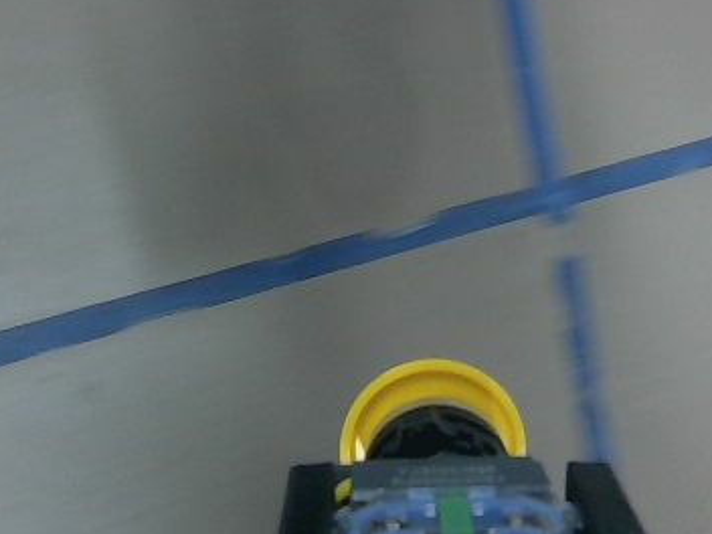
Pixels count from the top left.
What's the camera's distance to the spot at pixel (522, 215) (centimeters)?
approx. 31.8 cm

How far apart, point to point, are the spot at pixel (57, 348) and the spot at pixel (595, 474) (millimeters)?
approx. 188 mm

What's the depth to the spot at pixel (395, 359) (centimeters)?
approx. 31.5 cm

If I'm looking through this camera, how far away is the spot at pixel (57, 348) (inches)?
approx. 11.4 in

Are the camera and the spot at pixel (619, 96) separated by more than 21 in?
no

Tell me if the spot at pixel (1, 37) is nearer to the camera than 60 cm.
yes

